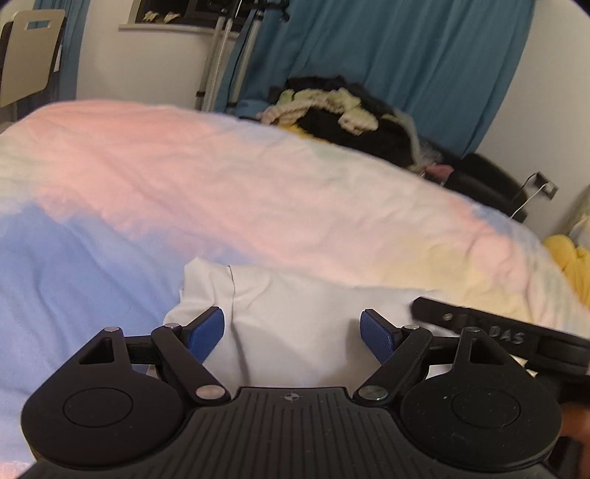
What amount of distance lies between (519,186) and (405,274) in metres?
1.494

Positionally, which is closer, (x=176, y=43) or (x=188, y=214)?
(x=188, y=214)

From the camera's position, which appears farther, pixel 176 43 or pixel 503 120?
pixel 503 120

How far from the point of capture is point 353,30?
3.590 ft

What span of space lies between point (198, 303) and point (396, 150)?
1.141 m

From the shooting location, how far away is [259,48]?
3.590 ft

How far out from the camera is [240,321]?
0.495 feet

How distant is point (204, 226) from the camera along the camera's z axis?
0.795ft

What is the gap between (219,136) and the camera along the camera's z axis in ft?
1.283

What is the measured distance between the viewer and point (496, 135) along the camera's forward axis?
4.559 ft

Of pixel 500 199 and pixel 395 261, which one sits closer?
pixel 395 261

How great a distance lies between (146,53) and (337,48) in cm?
102.1

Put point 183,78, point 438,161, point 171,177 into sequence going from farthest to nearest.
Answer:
point 438,161, point 183,78, point 171,177

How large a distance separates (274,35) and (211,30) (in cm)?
33.6

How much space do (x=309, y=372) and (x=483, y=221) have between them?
2.072 ft

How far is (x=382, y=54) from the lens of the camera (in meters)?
1.180

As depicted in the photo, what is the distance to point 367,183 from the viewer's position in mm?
466

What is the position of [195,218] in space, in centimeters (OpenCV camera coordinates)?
(-8.9, -2.6, 24.6)

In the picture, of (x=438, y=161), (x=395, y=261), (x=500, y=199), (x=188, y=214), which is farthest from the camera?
(x=438, y=161)

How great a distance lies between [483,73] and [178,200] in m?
1.984

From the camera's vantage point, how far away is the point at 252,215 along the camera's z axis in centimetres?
28.2

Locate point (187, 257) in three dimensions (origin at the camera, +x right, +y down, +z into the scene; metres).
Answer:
(-0.082, 0.008, 0.208)

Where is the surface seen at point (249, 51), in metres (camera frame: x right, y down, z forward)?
(-0.168, -0.778, 0.890)
